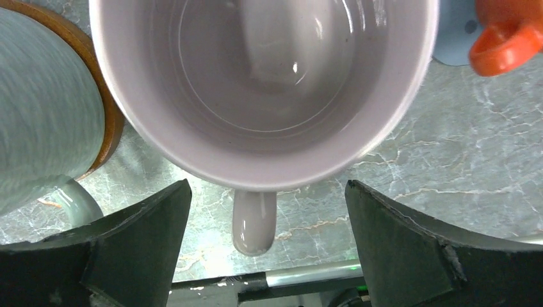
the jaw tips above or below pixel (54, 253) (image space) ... above
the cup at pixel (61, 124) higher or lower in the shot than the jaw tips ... higher
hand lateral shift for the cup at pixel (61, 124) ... left: 0.094 m
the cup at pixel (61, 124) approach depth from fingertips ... 0.009 m
